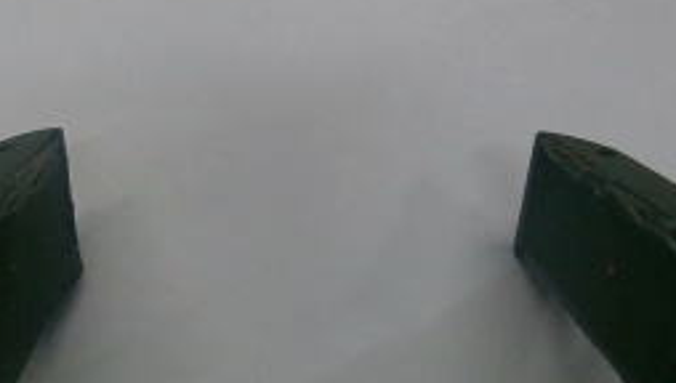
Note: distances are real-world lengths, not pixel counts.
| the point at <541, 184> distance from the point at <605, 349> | 2.4 centimetres |
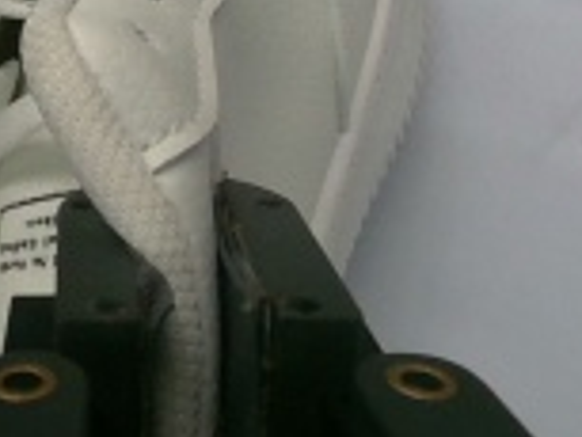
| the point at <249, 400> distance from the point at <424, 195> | 14.5 centimetres |
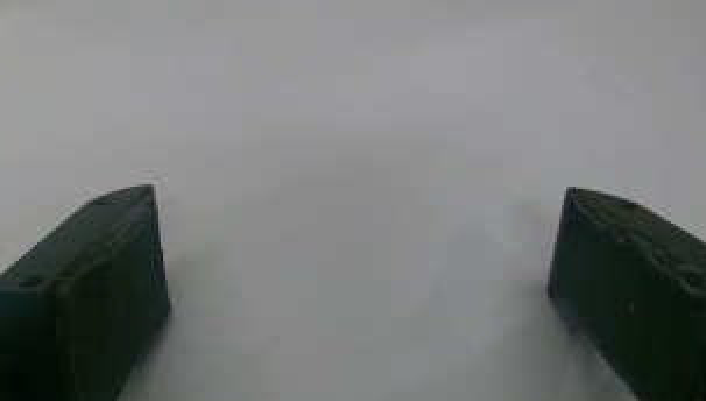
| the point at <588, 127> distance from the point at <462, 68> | 3.8 centimetres |
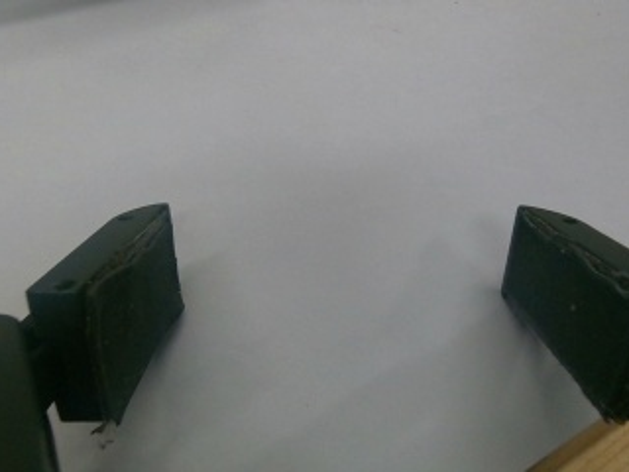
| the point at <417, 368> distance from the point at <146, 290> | 6.1 centimetres |
